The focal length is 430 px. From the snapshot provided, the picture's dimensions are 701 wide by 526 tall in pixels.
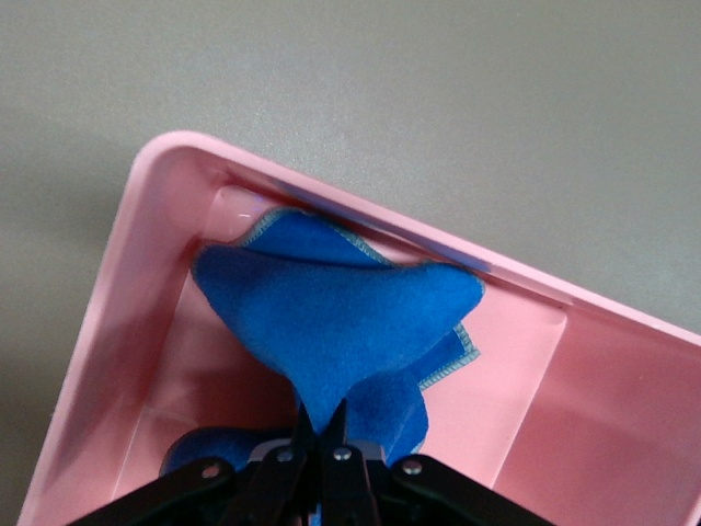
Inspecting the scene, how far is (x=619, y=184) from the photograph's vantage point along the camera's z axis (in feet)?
0.845

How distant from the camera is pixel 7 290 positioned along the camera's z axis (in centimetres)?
20.2

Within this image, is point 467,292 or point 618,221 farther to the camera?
point 618,221

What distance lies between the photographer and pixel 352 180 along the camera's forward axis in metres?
0.226

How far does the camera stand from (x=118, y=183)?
0.667 ft

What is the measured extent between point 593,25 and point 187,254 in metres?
0.254

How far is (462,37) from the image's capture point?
8.84 inches

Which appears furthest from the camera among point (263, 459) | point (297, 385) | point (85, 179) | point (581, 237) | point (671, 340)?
point (581, 237)

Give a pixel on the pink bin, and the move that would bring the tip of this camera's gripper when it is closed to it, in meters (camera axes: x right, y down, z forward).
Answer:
(613, 415), offset (0.146, 0.018, 0.053)

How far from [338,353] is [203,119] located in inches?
5.23

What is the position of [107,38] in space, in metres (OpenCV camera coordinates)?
(-0.112, -0.103, 0.192)

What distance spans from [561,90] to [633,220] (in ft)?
0.311

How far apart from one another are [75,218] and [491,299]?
0.740 feet

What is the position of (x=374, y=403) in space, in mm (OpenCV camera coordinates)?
(10, 65, 197)

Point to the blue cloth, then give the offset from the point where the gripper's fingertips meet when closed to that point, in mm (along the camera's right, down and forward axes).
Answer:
(341, 311), offset (6, -41, 4)

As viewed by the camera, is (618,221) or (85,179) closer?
(85,179)

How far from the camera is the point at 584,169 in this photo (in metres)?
0.251

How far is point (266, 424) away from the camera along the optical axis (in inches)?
9.32

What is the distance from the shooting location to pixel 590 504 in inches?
8.40
